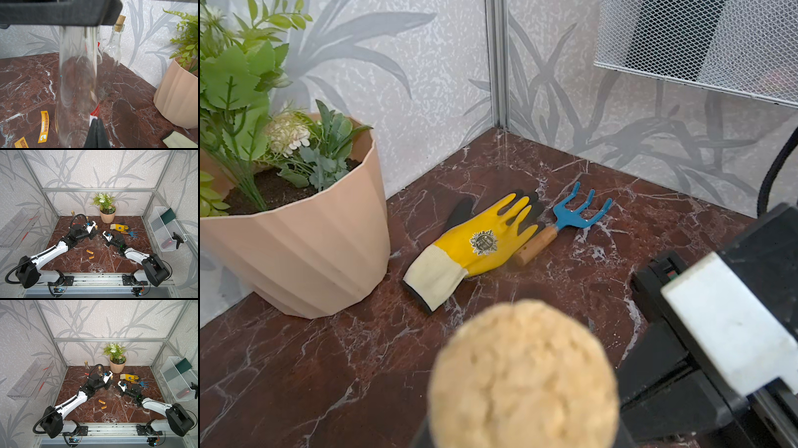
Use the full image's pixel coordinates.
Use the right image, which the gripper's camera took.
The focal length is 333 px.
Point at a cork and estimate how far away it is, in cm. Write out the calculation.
Position in the image: (524, 395)
Edge pixels: (427, 396), (618, 396)
Size in the image = 618 − 427 = 191 px
True size ≈ 3.9 cm
Depth = focal length × true size / size in the image = 333 × 3.9 / 191 = 6.8 cm
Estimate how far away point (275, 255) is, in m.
0.33
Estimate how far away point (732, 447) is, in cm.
16.2
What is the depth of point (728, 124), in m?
0.59
